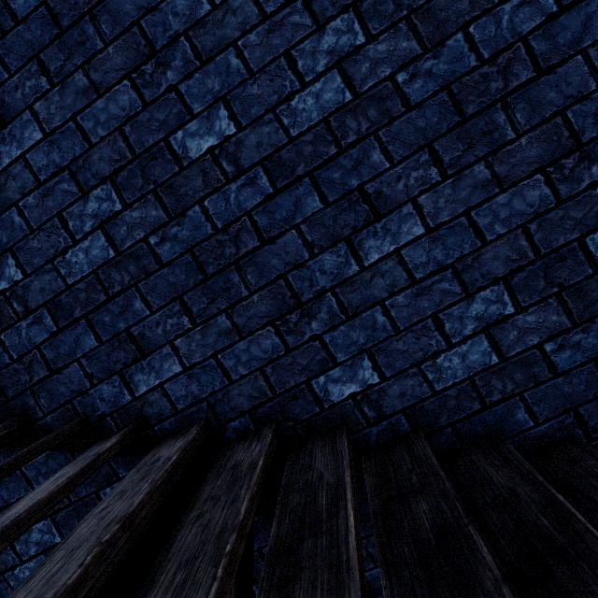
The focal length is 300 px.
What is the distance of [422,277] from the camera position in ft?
4.96

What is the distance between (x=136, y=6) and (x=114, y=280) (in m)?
1.42

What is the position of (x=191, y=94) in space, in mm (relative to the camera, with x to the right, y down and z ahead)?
(-557, -1054, 1544)

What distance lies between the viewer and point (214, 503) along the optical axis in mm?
1172

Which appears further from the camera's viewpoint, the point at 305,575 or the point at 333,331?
the point at 333,331

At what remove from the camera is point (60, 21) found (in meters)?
1.58

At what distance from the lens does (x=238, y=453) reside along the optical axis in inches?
58.6

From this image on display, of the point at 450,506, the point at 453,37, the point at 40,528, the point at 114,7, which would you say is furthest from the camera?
the point at 40,528

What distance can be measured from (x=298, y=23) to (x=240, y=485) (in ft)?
6.93

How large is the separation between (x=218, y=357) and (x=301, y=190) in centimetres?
101

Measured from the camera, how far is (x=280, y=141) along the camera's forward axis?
4.99ft

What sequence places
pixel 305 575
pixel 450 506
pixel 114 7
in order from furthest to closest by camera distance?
pixel 114 7 > pixel 450 506 > pixel 305 575

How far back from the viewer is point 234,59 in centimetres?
150

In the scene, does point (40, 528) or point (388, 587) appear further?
point (40, 528)

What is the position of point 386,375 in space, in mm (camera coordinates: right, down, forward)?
(462, 403, 1581)

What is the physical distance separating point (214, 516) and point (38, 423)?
1.49 metres

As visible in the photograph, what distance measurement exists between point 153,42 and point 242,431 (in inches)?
83.5

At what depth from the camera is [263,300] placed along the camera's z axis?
161 centimetres

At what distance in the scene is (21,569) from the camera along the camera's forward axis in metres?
1.96

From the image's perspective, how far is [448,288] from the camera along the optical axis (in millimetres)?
1505

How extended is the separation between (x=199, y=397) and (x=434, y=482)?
1.23 m

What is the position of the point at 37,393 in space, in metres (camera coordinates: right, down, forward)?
(-1.58, 0.58, 1.81)

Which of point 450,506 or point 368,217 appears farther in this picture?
point 368,217
